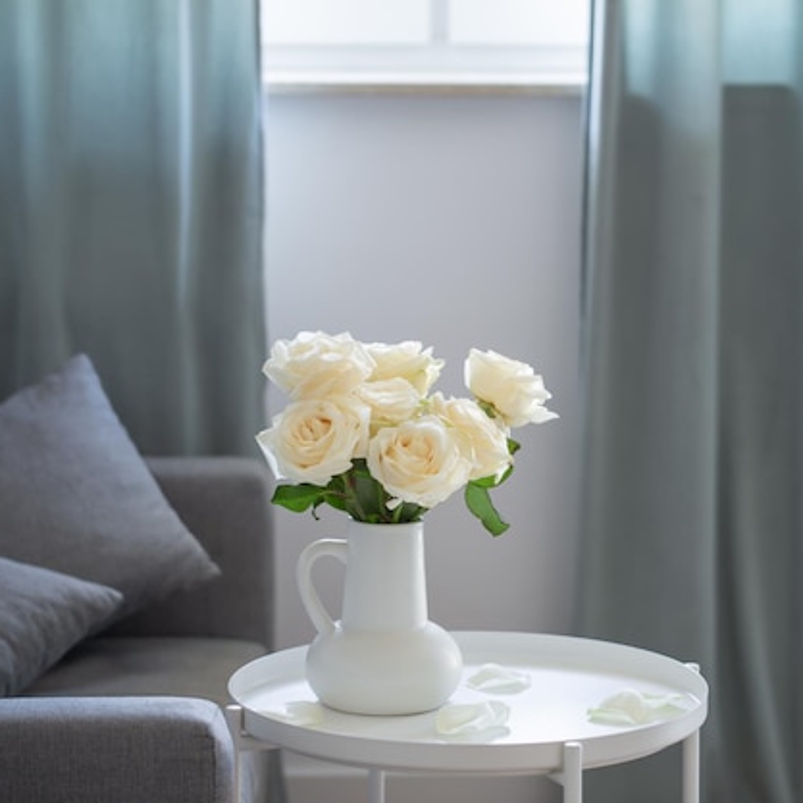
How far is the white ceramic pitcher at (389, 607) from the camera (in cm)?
244.5
